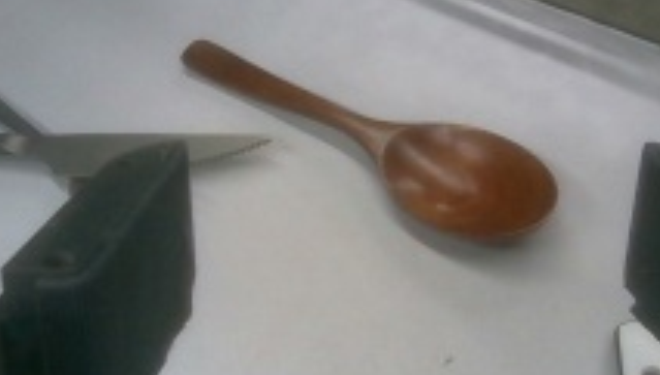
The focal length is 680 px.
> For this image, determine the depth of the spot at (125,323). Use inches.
The camera is 3.0 in from the spot at (125,323).
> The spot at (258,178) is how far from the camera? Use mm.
267 mm.
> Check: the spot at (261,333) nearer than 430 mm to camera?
yes
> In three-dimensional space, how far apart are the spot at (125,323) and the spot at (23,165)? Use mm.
approx 259 mm
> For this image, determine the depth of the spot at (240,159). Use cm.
Looks like 27.5 cm.
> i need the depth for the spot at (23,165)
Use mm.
Roughly 306 mm.
